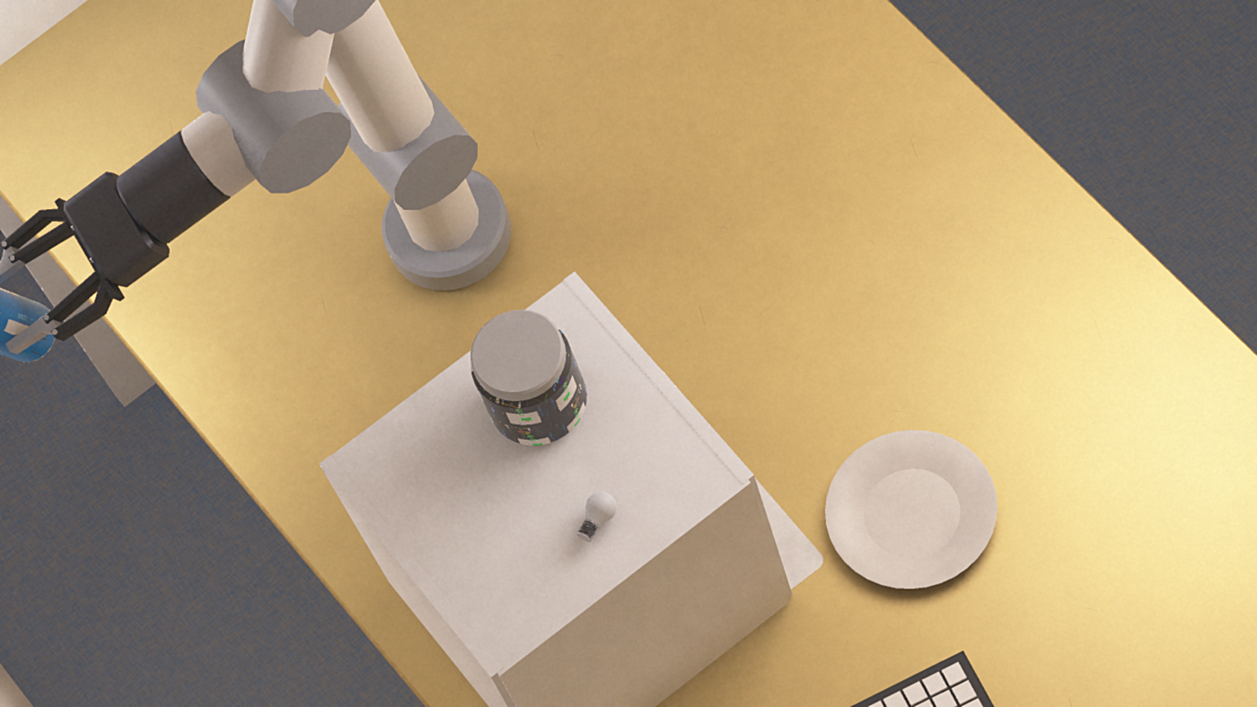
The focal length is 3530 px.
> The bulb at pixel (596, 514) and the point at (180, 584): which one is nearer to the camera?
bulb at pixel (596, 514)
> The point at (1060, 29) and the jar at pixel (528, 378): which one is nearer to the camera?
jar at pixel (528, 378)
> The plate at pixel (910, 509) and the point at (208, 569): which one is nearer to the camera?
plate at pixel (910, 509)
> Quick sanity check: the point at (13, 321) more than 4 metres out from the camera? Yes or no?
No.
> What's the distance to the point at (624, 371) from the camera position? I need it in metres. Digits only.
2.97
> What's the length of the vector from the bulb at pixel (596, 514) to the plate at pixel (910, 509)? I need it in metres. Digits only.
0.39
